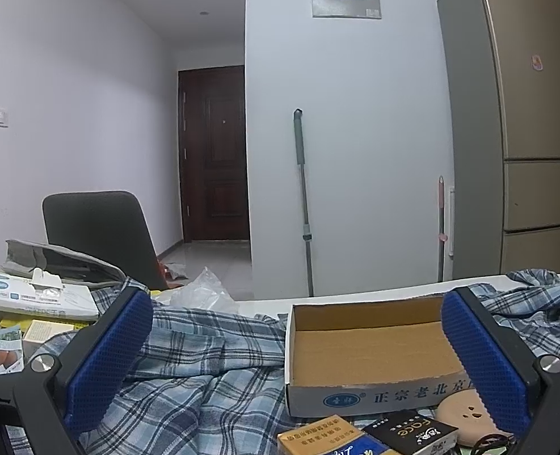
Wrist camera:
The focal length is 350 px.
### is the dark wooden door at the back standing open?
No, it's shut.

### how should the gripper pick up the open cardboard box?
Grip one of its thin side walls gently so the cardboard doesn't crush.

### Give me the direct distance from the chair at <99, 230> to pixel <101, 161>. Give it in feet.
5.9

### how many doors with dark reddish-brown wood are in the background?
There is one.

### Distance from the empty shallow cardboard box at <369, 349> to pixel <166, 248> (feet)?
12.1

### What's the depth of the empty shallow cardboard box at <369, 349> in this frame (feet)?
1.3

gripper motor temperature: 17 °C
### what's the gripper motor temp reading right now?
The gripper motor temperature reads 17 °C.

